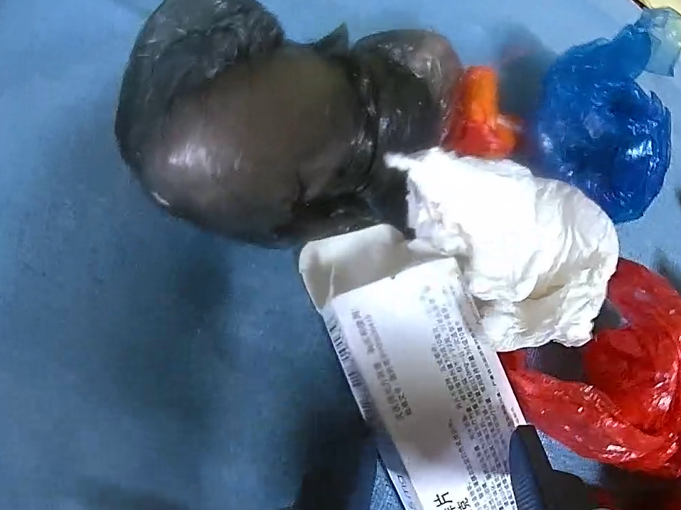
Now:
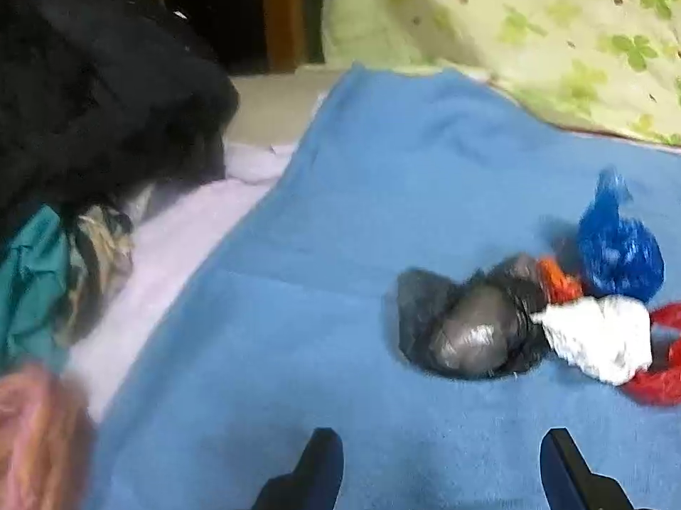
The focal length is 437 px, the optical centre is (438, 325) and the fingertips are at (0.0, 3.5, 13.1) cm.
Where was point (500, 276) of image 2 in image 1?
[369, 53]
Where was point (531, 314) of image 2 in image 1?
[388, 148]
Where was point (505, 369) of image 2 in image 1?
[290, 233]
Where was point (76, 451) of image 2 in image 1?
out of view
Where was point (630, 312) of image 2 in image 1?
[591, 231]
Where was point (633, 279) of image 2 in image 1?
[610, 185]
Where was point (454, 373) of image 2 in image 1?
[175, 212]
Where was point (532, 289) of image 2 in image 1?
[417, 104]
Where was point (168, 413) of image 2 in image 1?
out of view
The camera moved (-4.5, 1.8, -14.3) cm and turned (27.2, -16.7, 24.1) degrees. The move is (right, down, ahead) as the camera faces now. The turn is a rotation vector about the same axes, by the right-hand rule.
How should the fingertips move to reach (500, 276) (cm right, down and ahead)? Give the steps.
Match in image 1: (369, 53)
Lens distortion: too large to triangulate
Estimated depth ≈ 28.2 cm
Right of the camera = (x - centre x) · depth / focal length = (500 - 438) · 28.2 / 437 = 4.0 cm
Down from the camera = (y - centre y) · depth / focal length = (276 - 325) · 28.2 / 437 = -3.2 cm
Offset = (right, down, depth) - fingertips = (4.0, -3.2, 28.2) - (0.0, 3.5, 13.1) = (4.0, -6.7, 15.1) cm
Between the fingers? no
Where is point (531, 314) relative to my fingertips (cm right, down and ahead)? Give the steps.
Match in image 1: (388, 148)
Lens distortion: small
Corrected for the turn = (388, 148) rotated by (-27.2, 16.7, -24.1) degrees = (493, 367)
Disparity in y = 367 - 314 = 53 px
Pixels from centre = 367 - 325 = 42 px
Depth = (focal length · move down - pixels from centre · move ahead) / disparity = (437 · 1.8 - 42 · (-14.3)) / 53 = (786.6 - (-600.6)) / 53 = 1387.2 / 53 = 26.2 cm
Right of the camera = (x - centre x) · depth / focal length = (531 - 438) · 26.2 / 437 = 5.6 cm
Down from the camera = (y - centre y) · depth / focal length = (314 - 325) · 26.2 / 437 = -0.7 cm
Offset = (right, down, depth) - fingertips = (5.6, -0.7, 26.2) - (0.0, 3.5, 13.1) = (5.6, -4.2, 13.1) cm
Between the fingers? no
